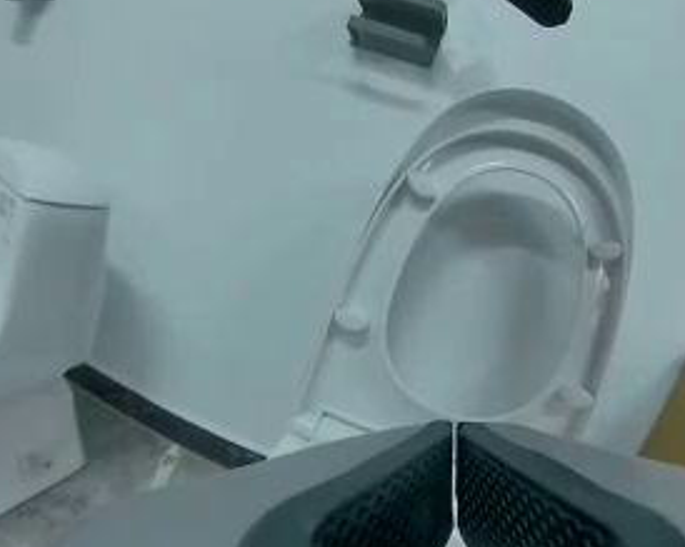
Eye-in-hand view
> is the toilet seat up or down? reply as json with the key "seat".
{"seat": "up"}
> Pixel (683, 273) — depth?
56.8 cm
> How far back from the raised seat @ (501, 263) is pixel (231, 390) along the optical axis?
44.5 cm
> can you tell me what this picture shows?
a tilted view over a gripper's dark textured fingertips of a toilet with its seat lifted, a pale wall and a white object off to the left.
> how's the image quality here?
a bit soft and blurry
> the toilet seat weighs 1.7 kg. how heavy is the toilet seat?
the toilet seat weighs 1.7 kg.
